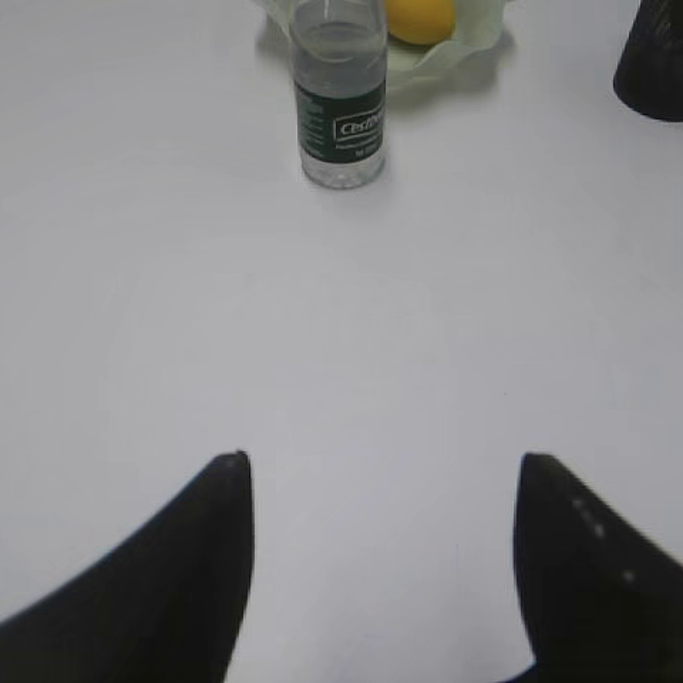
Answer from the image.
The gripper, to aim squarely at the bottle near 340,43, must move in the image up.
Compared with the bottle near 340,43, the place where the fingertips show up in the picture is lower.
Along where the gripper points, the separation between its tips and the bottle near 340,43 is 32.9 centimetres.
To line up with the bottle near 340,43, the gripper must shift left.
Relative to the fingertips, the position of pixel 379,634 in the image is lower.
